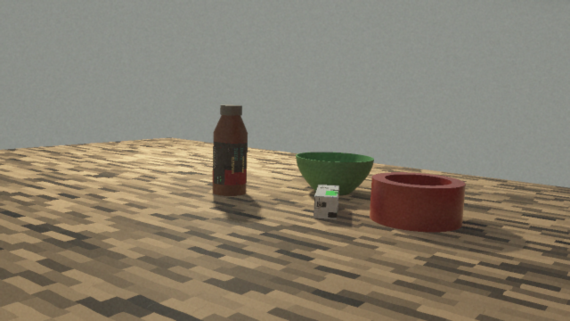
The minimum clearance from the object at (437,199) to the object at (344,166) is 62 mm.
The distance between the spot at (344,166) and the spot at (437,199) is 169 mm.
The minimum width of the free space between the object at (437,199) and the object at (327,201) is 38 mm.
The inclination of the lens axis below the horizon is 8°.
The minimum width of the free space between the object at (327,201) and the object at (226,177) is 109 mm.
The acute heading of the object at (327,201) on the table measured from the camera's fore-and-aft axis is 7°.
